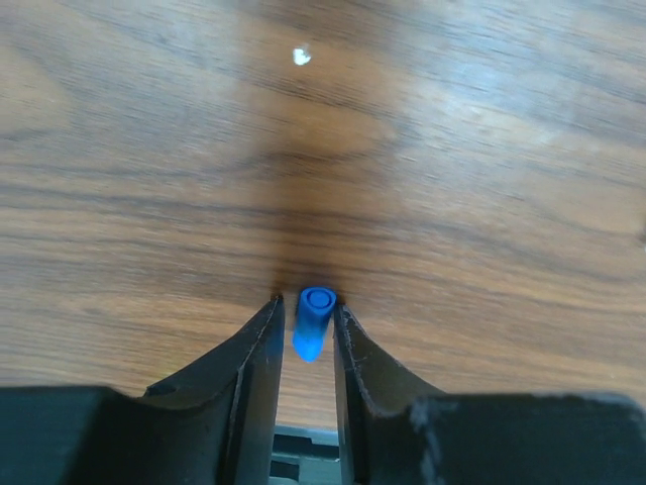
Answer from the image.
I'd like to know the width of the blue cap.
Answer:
1.1cm
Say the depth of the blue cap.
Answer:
14.0cm
